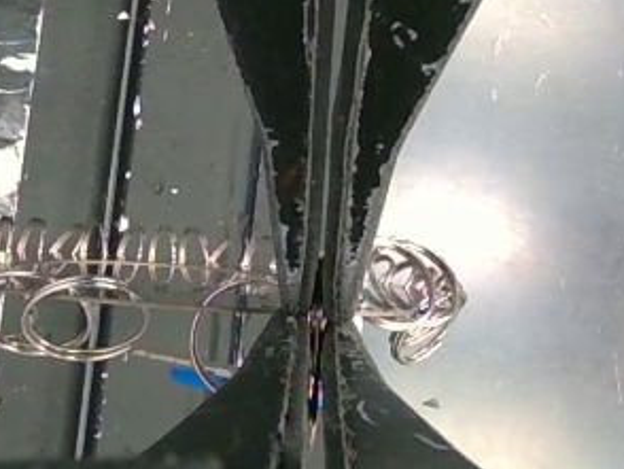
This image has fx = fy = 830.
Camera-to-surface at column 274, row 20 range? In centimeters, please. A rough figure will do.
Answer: 9 cm
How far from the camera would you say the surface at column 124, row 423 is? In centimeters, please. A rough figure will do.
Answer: 35 cm
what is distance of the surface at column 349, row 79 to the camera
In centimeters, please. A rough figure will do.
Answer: 10 cm
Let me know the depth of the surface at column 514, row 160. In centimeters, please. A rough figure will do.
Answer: 47 cm
